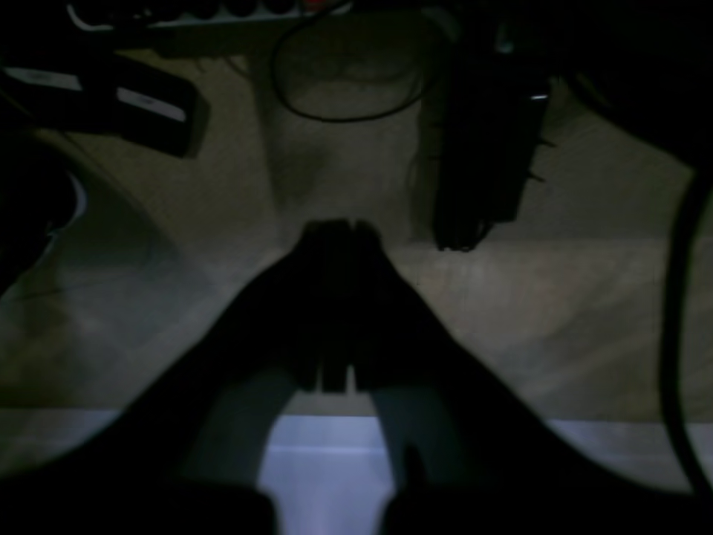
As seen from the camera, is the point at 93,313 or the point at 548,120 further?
the point at 93,313

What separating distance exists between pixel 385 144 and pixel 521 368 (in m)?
0.67

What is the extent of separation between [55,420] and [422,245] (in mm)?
1162

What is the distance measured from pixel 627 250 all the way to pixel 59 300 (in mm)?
1170

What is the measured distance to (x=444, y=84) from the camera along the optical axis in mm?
554

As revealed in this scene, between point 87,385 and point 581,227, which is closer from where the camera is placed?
point 581,227

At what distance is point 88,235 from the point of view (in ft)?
2.45

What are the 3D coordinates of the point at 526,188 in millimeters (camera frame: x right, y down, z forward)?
(272, -127, 669)

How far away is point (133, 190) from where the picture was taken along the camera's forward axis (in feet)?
2.22

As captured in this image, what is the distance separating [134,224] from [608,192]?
819 mm

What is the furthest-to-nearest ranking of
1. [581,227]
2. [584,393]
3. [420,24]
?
[584,393] > [581,227] > [420,24]

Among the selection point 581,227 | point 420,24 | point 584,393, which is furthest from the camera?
point 584,393

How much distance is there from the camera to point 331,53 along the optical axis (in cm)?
52.6

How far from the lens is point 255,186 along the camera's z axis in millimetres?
666

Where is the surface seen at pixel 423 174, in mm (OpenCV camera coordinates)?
(104, -147, 646)

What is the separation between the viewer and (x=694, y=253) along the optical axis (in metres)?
0.75

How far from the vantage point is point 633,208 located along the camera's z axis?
27.07 inches

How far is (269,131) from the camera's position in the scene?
60.1 centimetres

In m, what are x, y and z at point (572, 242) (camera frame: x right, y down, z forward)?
(0.378, -0.044, 0.737)

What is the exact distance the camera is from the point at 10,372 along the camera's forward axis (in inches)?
42.59

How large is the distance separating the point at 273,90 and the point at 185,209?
276 millimetres

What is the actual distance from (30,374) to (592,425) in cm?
158.8

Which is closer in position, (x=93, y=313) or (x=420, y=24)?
(x=420, y=24)
